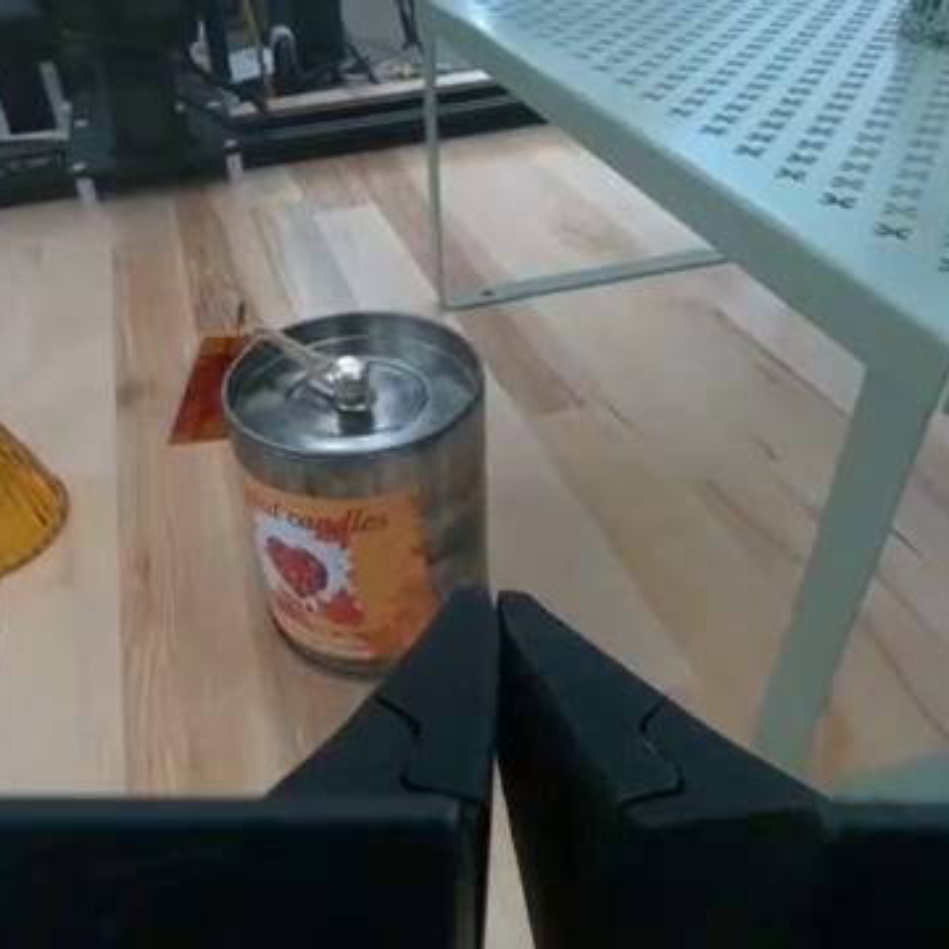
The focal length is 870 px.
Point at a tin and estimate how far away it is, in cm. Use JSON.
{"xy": [354, 412], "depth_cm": 23.5}
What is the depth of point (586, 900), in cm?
6.6
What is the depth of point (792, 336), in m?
0.42
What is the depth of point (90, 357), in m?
0.44
